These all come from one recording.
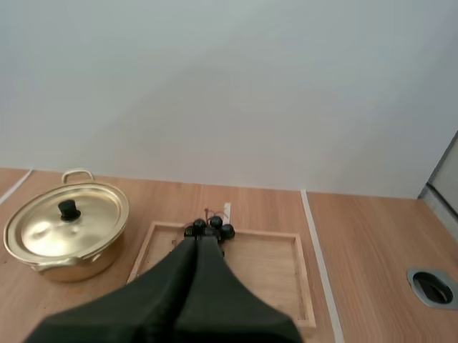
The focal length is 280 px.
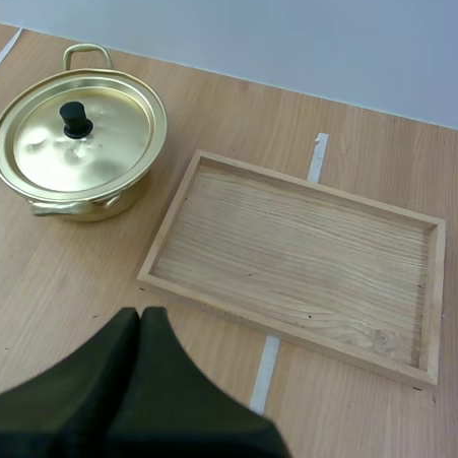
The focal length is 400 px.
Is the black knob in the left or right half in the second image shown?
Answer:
Left
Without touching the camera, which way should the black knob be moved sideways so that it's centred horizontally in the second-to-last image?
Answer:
Right
